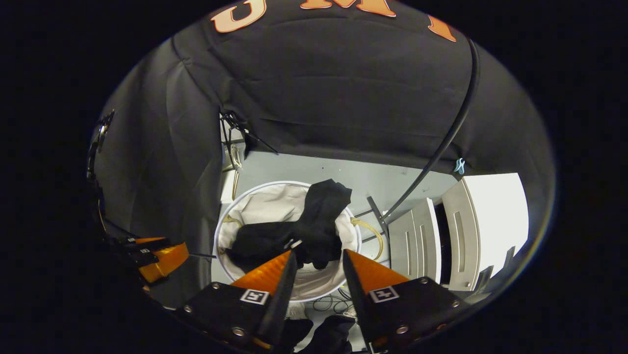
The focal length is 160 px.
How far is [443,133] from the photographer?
0.636m

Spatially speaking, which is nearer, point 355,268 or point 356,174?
point 355,268

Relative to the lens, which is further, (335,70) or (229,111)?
(229,111)

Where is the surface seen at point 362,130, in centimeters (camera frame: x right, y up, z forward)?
(26.3, 31.6, 79.1)

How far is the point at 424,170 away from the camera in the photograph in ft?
1.311

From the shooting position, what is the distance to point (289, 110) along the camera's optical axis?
2.432 feet

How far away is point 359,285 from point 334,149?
95.6 centimetres

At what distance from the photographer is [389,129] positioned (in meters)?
0.740

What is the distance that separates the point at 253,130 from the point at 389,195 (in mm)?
1015

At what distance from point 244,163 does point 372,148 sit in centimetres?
86.5

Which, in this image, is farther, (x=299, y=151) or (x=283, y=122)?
(x=299, y=151)

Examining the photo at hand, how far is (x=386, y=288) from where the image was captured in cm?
6.7

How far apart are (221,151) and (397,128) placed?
3.531 ft

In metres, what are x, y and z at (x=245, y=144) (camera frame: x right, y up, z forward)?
(-0.494, 0.294, 1.006)

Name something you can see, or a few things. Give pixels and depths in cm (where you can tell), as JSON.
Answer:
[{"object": "thin black rod", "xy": [445, 142], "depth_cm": 27.6}, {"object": "clothes", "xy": [319, 216]}, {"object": "hamper", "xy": [265, 204]}]

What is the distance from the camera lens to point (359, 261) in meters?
0.121

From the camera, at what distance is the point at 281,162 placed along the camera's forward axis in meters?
1.029

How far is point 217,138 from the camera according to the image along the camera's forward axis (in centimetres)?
81.3
